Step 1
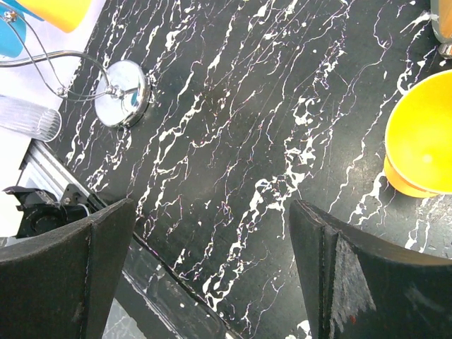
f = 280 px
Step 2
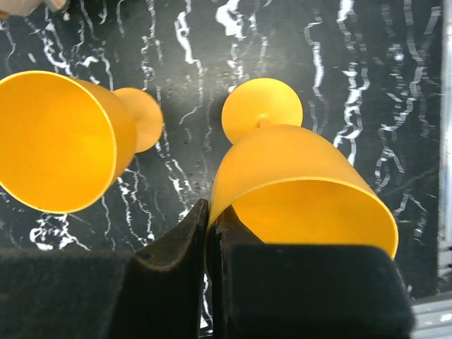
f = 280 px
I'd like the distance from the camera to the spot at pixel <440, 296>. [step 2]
0.412 metres
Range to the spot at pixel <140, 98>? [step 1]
0.534 metres
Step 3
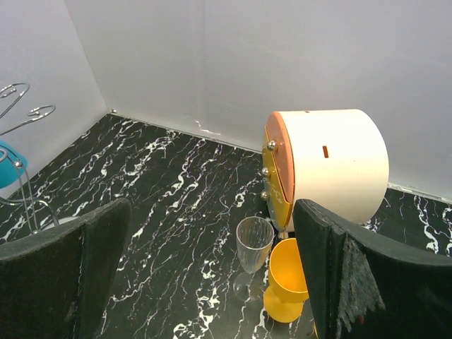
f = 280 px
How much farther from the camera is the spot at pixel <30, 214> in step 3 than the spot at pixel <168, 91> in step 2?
0.363 metres
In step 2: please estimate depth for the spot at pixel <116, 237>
0.360 metres
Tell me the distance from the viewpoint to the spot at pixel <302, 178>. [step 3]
0.451 metres
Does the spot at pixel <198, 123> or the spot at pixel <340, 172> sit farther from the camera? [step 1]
the spot at pixel <198, 123>
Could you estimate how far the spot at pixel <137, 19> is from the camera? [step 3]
0.711 metres
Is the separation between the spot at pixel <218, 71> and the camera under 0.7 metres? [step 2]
yes
